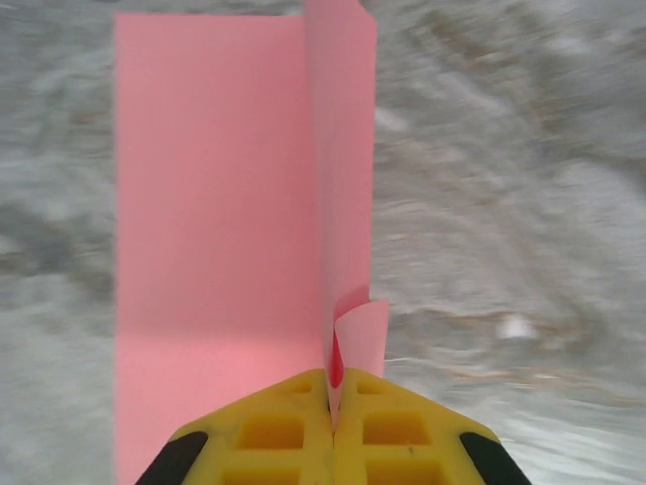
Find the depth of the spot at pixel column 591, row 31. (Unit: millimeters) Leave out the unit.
301

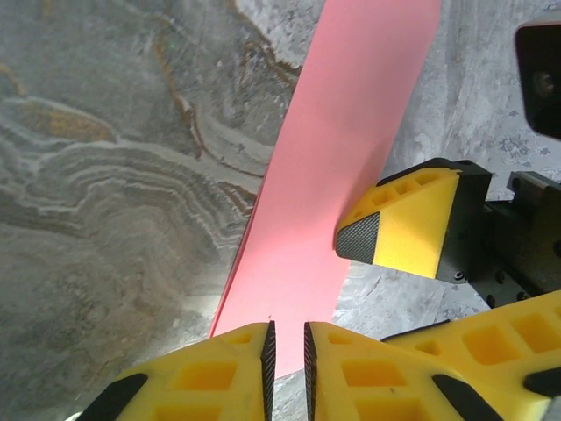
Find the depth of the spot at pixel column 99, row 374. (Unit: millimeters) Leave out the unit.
77

